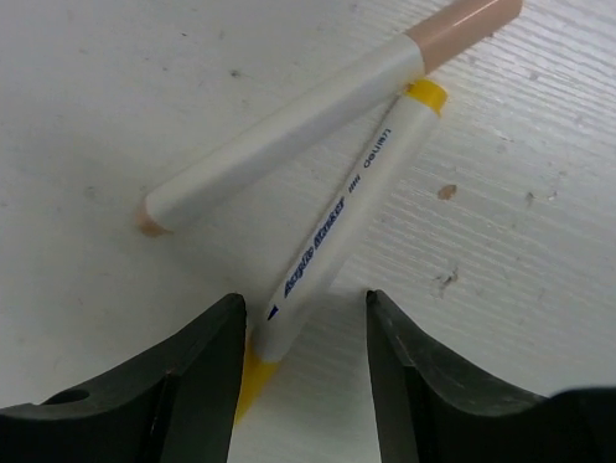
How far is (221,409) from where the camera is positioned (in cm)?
10.5

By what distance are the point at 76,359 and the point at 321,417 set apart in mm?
81

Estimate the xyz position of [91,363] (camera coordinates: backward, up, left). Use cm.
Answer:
(-15.8, -4.2, 7.0)

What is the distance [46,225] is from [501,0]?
148mm

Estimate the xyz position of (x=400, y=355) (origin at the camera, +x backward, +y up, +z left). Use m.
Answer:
(-0.092, -0.024, -0.018)

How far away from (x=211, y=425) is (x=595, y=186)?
0.123 metres

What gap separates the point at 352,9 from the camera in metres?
0.136

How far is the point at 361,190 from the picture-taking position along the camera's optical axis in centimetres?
14.4

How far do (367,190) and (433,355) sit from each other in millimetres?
63

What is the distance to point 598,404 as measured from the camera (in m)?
0.032

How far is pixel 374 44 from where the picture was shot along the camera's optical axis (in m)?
0.137

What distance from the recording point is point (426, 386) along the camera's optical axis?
76 mm

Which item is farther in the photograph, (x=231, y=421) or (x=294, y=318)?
(x=294, y=318)

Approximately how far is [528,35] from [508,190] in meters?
0.043

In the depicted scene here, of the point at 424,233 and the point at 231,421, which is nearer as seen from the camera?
the point at 231,421

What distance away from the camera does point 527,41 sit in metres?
0.135

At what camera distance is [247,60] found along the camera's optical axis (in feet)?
0.460

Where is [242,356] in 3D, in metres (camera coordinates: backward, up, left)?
(-0.129, -0.033, 0.017)

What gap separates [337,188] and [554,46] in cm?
7.2

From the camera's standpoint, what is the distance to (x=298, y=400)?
157 mm
